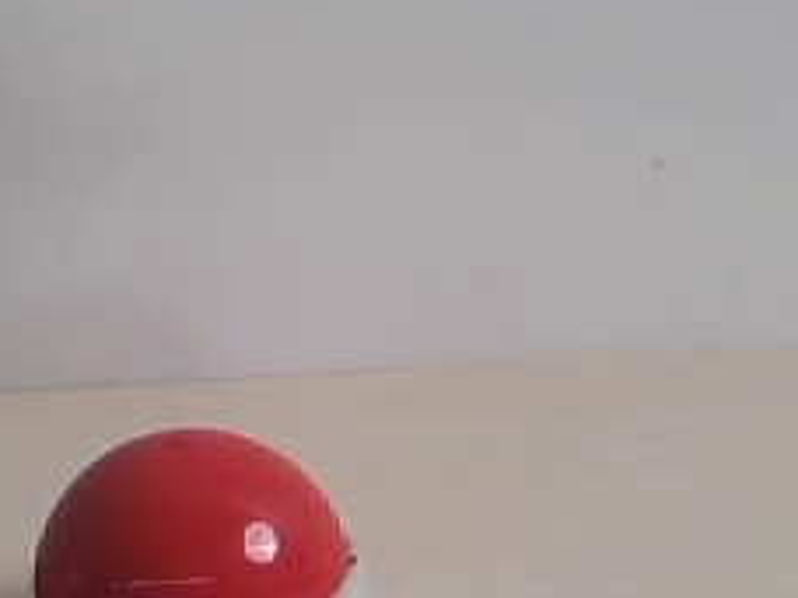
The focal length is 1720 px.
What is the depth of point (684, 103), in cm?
64.1
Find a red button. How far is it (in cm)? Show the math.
Location: (194, 540)
Endpoints: (40, 543), (348, 543)
Apparent span = 348 - 40 = 308 px
Physical span ≈ 8.7 cm
Distance = focal length * physical span / apparent span = 1720 * 8.7 / 308 = 48.6 cm
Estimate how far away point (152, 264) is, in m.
0.69
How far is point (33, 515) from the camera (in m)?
0.62
